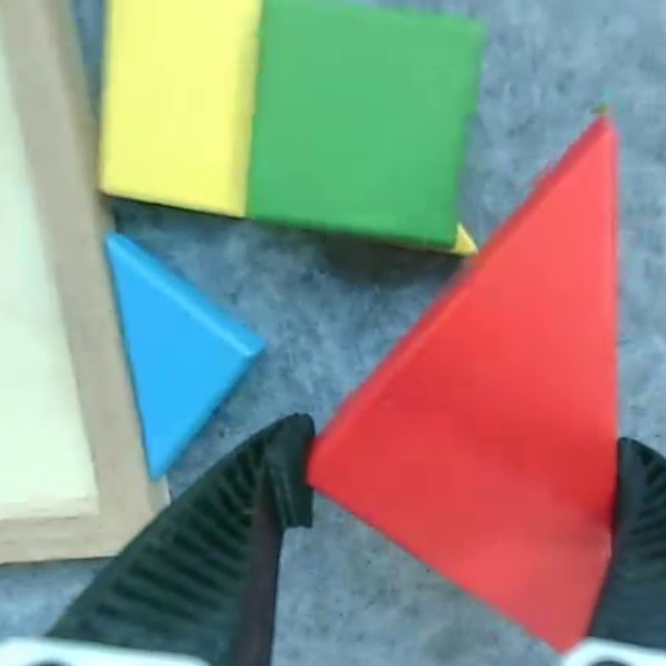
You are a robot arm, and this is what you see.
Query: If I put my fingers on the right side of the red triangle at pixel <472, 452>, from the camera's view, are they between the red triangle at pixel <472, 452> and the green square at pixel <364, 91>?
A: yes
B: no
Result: B: no
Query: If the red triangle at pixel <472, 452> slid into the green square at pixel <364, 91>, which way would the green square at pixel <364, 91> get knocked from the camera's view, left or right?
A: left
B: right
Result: A: left
